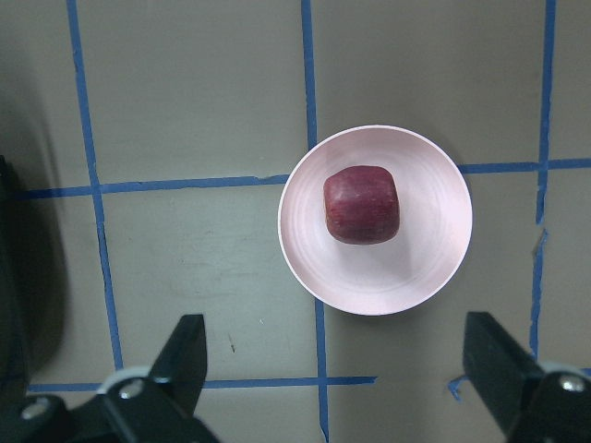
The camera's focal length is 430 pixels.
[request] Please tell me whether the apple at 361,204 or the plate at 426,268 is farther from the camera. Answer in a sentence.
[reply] Between the plate at 426,268 and the apple at 361,204, the one that lies farther from the camera is the plate.
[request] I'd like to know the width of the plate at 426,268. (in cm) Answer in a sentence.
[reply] Edge to edge, the plate at 426,268 spans 19.7 cm.
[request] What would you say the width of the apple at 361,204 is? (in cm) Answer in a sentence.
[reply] Edge to edge, the apple at 361,204 spans 6.5 cm.
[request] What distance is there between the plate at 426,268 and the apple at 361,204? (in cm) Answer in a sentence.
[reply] The plate at 426,268 and the apple at 361,204 sit about 13.2 cm from each other.
